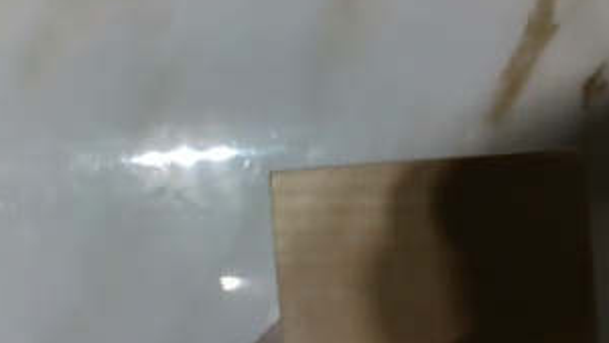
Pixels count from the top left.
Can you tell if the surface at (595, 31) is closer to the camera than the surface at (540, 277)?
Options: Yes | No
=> No
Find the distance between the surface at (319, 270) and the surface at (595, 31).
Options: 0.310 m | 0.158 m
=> 0.158 m
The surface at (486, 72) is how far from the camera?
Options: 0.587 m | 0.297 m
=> 0.297 m
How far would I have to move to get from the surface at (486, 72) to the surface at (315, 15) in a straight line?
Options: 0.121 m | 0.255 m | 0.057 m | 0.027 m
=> 0.057 m
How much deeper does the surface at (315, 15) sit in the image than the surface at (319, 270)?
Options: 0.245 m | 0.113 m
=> 0.113 m
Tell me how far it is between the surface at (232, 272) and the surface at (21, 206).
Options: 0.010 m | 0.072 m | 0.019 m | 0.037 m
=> 0.072 m
